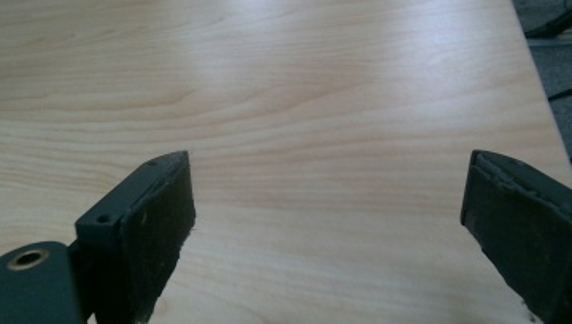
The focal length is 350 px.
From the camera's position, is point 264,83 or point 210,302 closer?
point 210,302

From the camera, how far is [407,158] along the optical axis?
15.6 centimetres

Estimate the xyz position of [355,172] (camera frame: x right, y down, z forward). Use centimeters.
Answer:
(3.2, 0.5, 15.8)

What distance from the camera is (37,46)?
0.349 metres

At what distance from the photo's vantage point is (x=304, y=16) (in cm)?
26.2

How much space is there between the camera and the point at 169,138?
205 millimetres

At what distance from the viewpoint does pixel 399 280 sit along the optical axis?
4.86 inches

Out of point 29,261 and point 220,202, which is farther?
point 220,202

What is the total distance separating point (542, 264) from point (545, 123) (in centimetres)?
11.4

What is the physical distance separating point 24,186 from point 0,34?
30.6 centimetres

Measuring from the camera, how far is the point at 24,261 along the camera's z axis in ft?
0.212

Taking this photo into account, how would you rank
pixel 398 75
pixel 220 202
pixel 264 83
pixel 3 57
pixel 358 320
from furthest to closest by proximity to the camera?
pixel 3 57, pixel 264 83, pixel 398 75, pixel 220 202, pixel 358 320

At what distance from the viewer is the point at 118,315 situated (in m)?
0.070

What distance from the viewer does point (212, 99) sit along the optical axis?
0.221 m

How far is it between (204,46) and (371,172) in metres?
0.178

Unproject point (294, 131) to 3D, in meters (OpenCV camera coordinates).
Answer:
(0.005, -0.017, 0.185)

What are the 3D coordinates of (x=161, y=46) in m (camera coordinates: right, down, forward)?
(-0.103, -0.095, 0.285)

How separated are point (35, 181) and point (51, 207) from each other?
30mm

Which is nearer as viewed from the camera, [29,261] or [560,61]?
[29,261]

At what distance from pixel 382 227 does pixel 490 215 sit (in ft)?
0.196

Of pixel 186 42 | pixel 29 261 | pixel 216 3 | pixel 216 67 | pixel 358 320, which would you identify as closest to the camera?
pixel 29 261

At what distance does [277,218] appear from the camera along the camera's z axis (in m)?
0.152

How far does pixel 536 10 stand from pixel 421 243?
1.691 m
